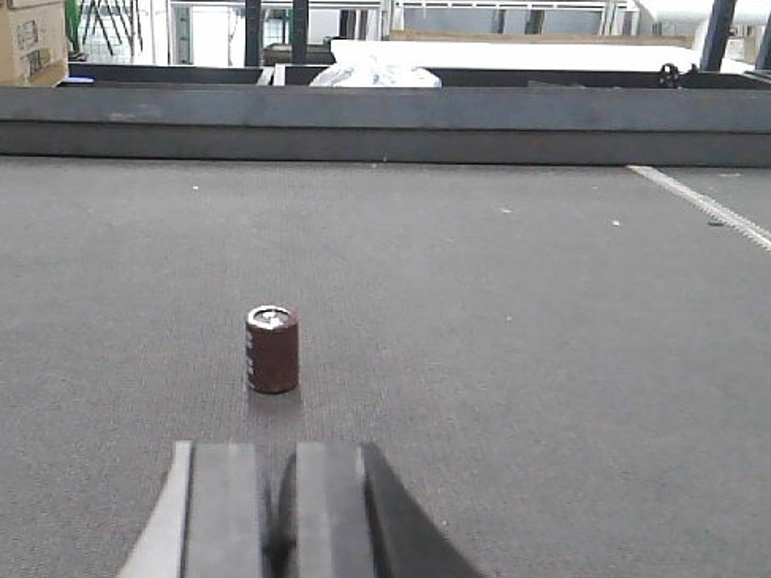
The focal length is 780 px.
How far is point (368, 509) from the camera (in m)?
0.096
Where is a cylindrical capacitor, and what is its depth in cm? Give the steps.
Location: (273, 349)
Opposite edges: (272, 306), (272, 393)
Span in the image = 393 - 306 = 87 px
Actual span ≈ 4.8 cm
Depth = focal length · actual span / span in the image = 780 · 4.8 / 87 = 43.0 cm
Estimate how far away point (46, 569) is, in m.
0.312
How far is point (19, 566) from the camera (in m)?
0.313
